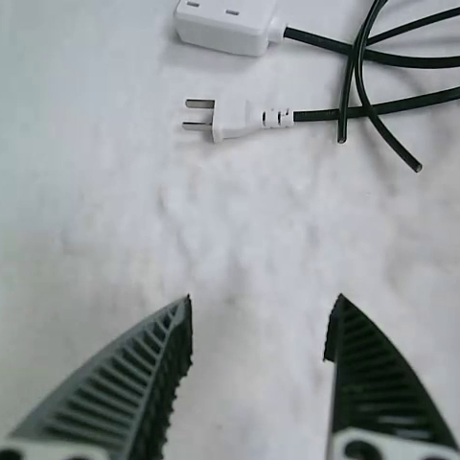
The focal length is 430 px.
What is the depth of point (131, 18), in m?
0.25
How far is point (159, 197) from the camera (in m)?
0.21
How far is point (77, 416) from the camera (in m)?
0.08
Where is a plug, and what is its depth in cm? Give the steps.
Position in the image: (230, 26)
Endpoints: (175, 28), (285, 28)
Apparent span = 285 − 175 = 110 px
True span ≈ 5.6 cm
Distance = focal length × true span / apparent span = 430 × 5.6 / 110 = 21.9 cm
